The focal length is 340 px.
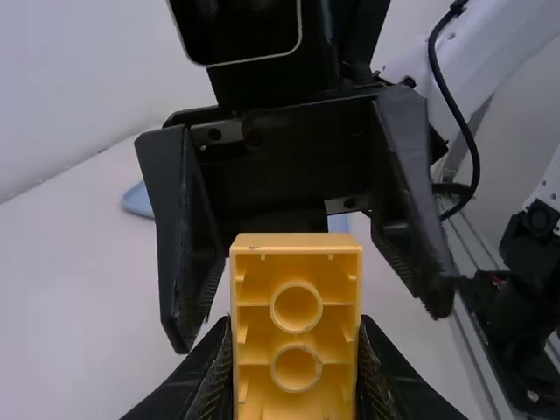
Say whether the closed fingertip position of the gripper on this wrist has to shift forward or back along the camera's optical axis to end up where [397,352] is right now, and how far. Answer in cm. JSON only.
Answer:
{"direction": "back", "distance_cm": 2.4}

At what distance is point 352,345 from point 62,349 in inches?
13.73

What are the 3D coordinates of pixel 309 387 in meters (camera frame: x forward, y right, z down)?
(0.081, 0.005, 0.042)

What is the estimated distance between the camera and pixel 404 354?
16.13 inches

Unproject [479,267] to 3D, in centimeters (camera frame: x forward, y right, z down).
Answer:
(57.4, 32.6, 9.1)

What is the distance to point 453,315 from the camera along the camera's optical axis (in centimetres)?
47.8

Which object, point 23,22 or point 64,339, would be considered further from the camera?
point 23,22

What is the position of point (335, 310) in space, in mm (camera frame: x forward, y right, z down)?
(85, 12, 24)

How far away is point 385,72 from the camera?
249 millimetres

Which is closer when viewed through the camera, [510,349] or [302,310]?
[302,310]

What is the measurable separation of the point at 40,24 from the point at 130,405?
0.561 meters

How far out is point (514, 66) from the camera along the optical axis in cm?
22.2

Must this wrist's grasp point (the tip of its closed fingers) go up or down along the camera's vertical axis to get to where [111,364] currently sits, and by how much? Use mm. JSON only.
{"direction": "down", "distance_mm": 109}

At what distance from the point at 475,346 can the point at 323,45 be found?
42.3cm

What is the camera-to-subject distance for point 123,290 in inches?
15.81

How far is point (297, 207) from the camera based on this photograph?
155mm

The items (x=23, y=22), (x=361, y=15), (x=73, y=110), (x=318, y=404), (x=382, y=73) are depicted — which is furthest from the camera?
(x=73, y=110)

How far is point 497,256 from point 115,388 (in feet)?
2.053

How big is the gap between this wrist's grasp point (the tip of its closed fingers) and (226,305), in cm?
33.9

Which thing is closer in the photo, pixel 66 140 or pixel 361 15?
pixel 361 15

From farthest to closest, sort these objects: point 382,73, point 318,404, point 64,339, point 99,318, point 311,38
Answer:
point 99,318
point 64,339
point 382,73
point 311,38
point 318,404

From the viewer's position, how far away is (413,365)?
39.9 cm

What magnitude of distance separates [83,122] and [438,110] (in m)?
0.673

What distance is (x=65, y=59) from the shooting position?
578mm

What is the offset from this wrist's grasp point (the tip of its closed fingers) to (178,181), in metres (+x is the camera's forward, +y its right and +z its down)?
(0.012, -0.035, -0.044)

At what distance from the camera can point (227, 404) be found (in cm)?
8.4
